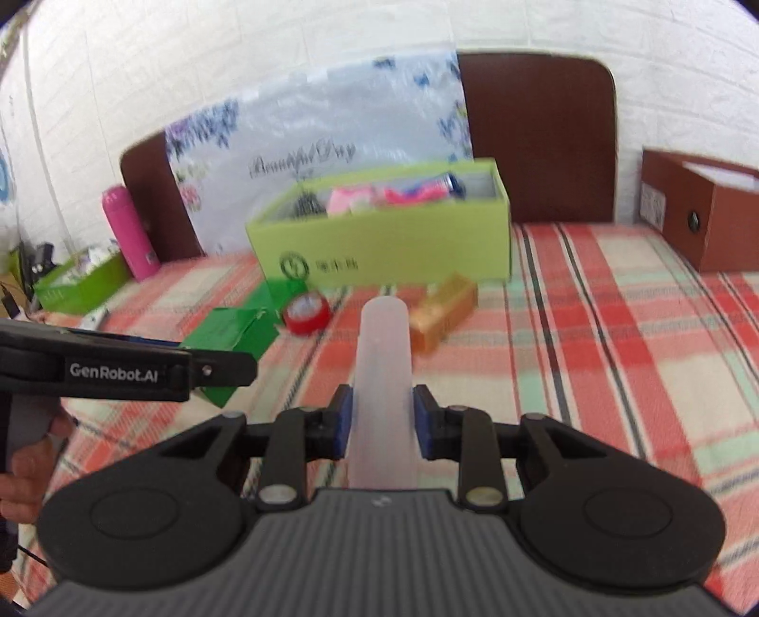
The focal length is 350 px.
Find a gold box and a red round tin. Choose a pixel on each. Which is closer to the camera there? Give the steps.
Gold box: pixel (443, 310), depth ≈ 28.4 cm
Red round tin: pixel (307, 313), depth ≈ 33.2 cm
Compare the depths: 28.4 < 33.2
Answer: gold box
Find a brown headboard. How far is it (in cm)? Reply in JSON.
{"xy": [536, 138], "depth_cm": 38.8}
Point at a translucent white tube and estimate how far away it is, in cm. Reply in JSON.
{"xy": [383, 351], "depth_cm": 14.5}
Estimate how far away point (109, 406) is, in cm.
28.7
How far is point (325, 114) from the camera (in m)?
0.424
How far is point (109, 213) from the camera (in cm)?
49.8
